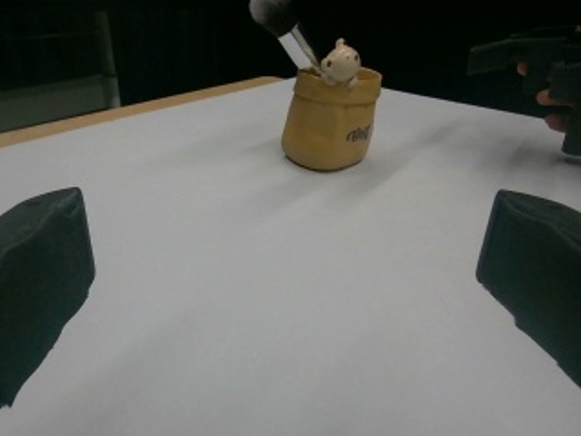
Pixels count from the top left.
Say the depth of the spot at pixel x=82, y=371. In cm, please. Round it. ~16 cm
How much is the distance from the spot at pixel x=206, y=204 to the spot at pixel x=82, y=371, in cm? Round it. ~15 cm
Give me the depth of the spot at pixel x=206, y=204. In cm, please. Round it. ~29 cm
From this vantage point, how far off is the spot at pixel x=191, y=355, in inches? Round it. ~7 in
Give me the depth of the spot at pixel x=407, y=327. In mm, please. ~203 mm
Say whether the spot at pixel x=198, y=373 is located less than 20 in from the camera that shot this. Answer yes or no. yes
